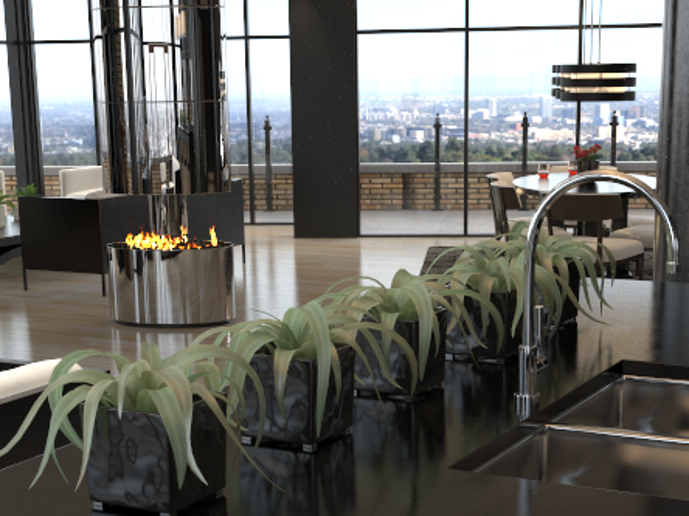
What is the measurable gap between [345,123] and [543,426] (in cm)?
1166

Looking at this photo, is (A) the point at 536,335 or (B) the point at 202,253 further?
(B) the point at 202,253

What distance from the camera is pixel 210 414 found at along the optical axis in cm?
191

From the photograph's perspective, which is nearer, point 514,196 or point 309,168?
point 514,196

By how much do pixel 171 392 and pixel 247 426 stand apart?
1.52ft

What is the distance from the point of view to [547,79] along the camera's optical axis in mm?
13797

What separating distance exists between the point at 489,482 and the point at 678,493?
51 centimetres

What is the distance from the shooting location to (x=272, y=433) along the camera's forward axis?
2.21 meters

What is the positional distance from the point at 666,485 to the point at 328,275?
9.24 metres

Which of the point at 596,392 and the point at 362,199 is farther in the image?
the point at 362,199

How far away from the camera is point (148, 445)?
1.84m

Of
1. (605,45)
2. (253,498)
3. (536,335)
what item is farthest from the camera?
(605,45)

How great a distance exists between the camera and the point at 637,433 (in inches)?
93.4

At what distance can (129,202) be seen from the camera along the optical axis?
35.5 ft

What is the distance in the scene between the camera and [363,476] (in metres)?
2.03

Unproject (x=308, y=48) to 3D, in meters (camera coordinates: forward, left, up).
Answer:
(13.92, 0.36, 2.05)

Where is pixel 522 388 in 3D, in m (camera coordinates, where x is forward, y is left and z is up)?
(2.45, -0.32, -0.23)

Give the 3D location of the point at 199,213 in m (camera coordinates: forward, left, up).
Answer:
(11.69, 1.23, 0.37)

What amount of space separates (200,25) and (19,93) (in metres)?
7.10

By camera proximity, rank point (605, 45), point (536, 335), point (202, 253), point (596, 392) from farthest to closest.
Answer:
point (605, 45)
point (202, 253)
point (596, 392)
point (536, 335)

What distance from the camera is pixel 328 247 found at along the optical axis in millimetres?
13429

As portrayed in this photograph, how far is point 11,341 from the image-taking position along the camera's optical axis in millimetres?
8828

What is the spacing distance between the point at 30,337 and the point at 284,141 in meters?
6.79
